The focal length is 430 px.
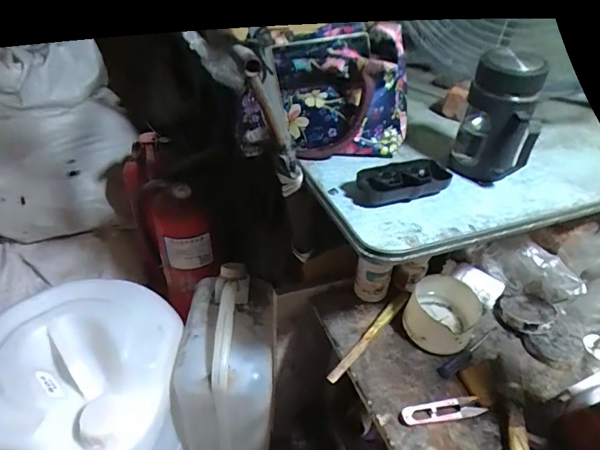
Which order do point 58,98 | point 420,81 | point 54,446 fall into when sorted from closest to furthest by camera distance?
point 54,446
point 420,81
point 58,98

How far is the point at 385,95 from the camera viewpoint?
1.820ft

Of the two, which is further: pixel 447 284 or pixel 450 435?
pixel 447 284

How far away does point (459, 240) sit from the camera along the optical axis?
18.45 inches

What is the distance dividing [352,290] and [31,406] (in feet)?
1.520

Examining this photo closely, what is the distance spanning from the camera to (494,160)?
0.537 m

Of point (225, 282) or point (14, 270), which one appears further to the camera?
point (14, 270)

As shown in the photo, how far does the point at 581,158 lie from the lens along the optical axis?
61.7 cm

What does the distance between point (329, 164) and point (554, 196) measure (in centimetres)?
28.3

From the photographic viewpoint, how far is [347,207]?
0.493m

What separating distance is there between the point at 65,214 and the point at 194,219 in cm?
35.1

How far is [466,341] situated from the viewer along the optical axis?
568 mm

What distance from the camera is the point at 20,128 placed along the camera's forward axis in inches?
32.91

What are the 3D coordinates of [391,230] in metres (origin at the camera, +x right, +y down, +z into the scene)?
(0.098, 0.006, 0.463)

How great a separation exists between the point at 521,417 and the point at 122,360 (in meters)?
0.523

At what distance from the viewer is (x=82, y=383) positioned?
24.24 inches

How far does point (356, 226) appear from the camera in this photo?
0.467m

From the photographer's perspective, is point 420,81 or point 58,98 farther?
point 58,98

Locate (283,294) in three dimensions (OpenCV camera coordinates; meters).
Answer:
(-0.025, 0.101, 0.627)

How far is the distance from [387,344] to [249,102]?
373 millimetres

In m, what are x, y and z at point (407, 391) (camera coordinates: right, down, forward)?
(0.132, 0.203, 0.527)

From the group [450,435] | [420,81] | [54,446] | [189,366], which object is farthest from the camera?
[420,81]

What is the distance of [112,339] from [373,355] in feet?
1.250
